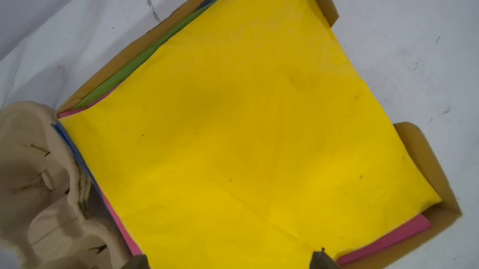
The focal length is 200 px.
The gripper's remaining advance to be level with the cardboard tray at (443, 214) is 36 mm.
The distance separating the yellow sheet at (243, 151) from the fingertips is 71 mm.
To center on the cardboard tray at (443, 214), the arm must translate right.
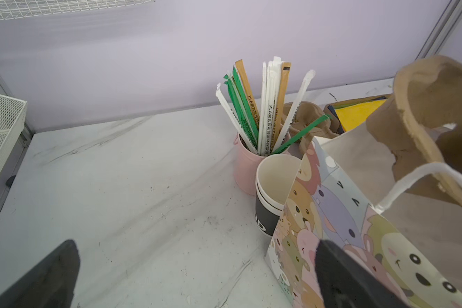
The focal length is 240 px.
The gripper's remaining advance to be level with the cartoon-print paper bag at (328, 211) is 87 mm.
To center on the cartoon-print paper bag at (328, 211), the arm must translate right.
